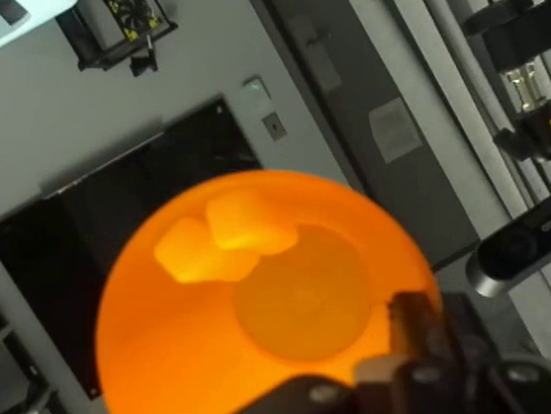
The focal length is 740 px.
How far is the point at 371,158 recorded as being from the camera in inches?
126.09

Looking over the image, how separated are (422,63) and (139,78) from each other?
140.7cm

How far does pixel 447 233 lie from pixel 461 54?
1490mm

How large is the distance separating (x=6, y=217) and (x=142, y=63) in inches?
32.14

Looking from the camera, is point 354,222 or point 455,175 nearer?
point 354,222

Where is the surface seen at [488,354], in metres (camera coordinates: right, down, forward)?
(0.039, 0.027, 0.135)

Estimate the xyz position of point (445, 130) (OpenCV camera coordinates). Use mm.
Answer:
(441, -199, 1929)

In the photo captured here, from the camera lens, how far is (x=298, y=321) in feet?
0.630

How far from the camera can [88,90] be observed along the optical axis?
292.6 centimetres

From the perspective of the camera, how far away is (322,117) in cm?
310.6

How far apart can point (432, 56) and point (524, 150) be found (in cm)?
147.4

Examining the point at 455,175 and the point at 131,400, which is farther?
the point at 455,175

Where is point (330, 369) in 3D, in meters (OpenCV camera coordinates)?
(0.014, 0.042, 0.187)

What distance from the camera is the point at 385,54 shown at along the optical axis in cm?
188.4

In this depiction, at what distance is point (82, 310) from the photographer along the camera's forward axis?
309.0 centimetres

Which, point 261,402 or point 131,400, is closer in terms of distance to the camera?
point 261,402

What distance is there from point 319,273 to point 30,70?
2.878 metres

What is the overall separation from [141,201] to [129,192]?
0.188 feet

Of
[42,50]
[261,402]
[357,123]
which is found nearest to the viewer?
[261,402]

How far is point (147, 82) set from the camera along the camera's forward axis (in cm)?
296.2

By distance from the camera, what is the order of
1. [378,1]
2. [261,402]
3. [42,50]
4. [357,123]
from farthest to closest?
[357,123] > [42,50] > [378,1] > [261,402]

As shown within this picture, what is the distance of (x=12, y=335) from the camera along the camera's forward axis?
3090 millimetres

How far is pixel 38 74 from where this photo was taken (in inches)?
113.00
